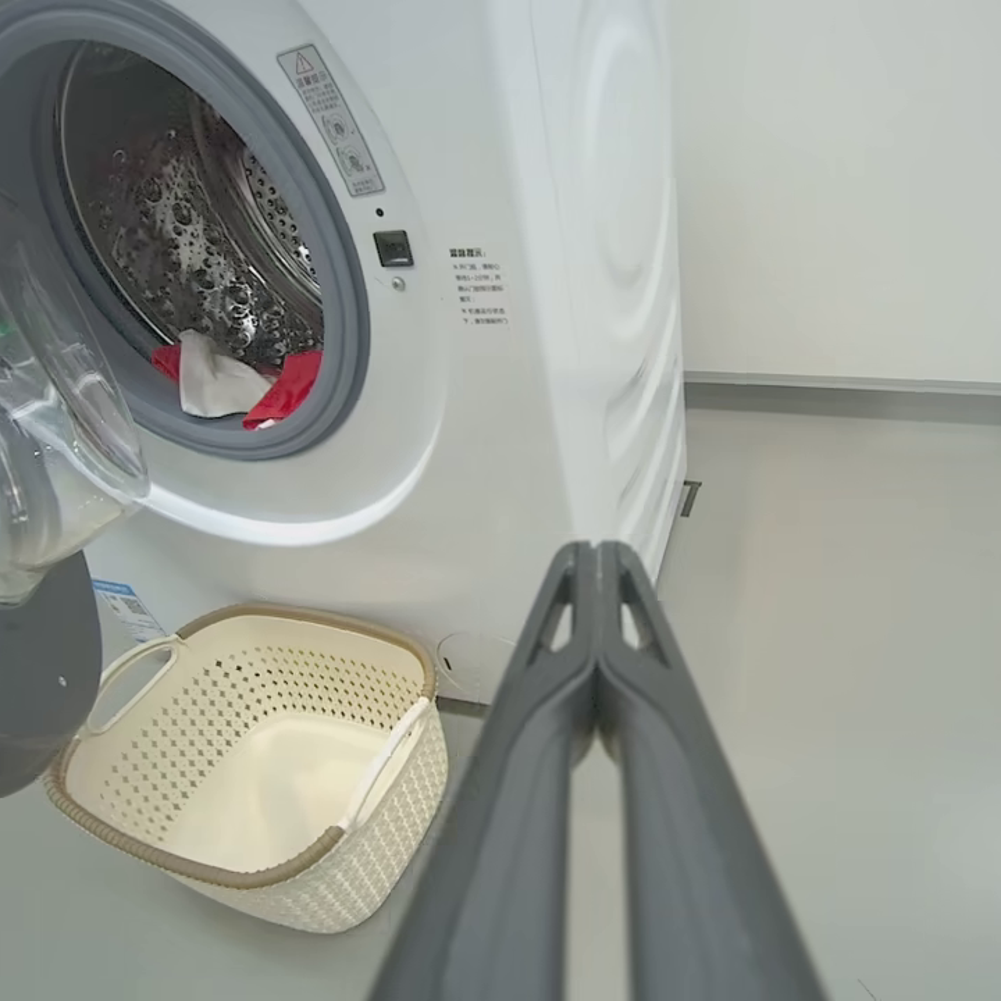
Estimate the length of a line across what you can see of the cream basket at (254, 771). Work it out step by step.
True span ~ 25.0 cm
Endpoints: (192, 888), (338, 616)
Span in the image = sqrt((338 - 192)**2 + (888 - 616)**2) = 309 px
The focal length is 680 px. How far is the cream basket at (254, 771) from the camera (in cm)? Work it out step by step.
Distance from the camera = focal length * true span / span in the image = 680 * 25.0 / 309 = 55.0 cm
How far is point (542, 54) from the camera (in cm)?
37.3
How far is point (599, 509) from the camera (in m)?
0.555
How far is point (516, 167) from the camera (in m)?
0.370
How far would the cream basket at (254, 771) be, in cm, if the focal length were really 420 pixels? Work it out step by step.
Distance from the camera = focal length * true span / span in the image = 420 * 25.0 / 309 = 34.0 cm
